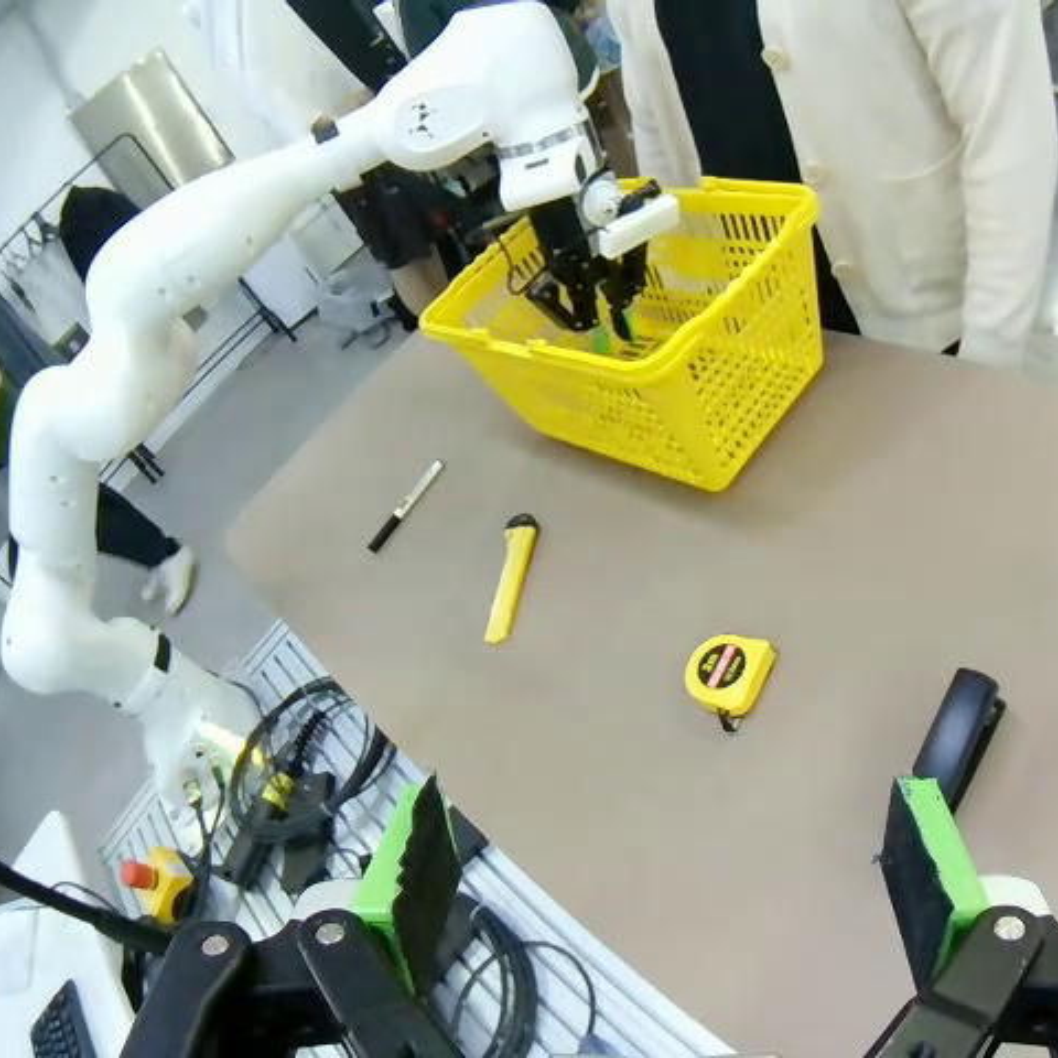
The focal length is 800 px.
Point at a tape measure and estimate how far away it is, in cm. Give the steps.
Location: (726, 673)
Edges: (710, 710), (742, 637)
Span in the image = √((742 − 710)² + (710 − 637)²) = 80 px
Real span ≈ 5.9 cm
Depth = focal length × real span / span in the image = 800 × 5.9 / 80 = 59.0 cm
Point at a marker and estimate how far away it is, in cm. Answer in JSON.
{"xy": [435, 468], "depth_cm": 104.6}
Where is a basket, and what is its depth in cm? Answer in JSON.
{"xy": [686, 397], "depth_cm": 61.6}
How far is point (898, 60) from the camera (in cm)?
55.7
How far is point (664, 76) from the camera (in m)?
0.714
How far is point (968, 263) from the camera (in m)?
0.654
